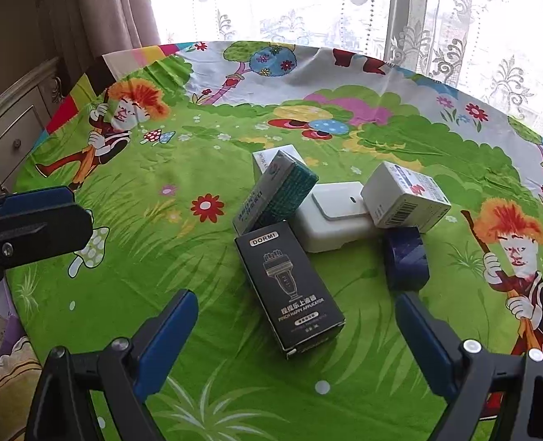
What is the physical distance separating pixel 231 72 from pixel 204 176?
30.2 cm

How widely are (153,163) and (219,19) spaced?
1.490 feet

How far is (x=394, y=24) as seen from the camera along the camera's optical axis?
344mm

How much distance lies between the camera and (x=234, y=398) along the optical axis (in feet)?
0.460

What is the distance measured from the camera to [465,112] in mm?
305

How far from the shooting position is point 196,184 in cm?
27.3

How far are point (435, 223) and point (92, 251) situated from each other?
0.341 meters

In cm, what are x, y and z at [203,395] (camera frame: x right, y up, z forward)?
(-5.0, -11.9, 14.2)

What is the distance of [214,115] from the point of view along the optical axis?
0.380 metres

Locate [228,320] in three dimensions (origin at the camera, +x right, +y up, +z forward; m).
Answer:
(-0.033, -0.073, 0.177)

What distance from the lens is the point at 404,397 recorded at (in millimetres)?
126

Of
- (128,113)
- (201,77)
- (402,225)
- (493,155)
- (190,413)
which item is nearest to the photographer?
(190,413)

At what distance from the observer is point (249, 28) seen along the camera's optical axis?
0.482 m

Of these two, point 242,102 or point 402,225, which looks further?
point 242,102

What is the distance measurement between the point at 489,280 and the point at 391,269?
112 millimetres

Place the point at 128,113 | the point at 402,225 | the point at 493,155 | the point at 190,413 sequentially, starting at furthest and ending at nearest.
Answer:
the point at 128,113 → the point at 493,155 → the point at 402,225 → the point at 190,413

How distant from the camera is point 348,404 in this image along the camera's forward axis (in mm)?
131

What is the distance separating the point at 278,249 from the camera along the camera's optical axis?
16.6cm

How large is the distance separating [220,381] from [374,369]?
10.6 cm

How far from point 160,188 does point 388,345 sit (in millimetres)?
272

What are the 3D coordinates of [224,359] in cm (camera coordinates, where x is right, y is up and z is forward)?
(-3.5, -9.6, 15.8)

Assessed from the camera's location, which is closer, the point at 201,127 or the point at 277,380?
the point at 277,380
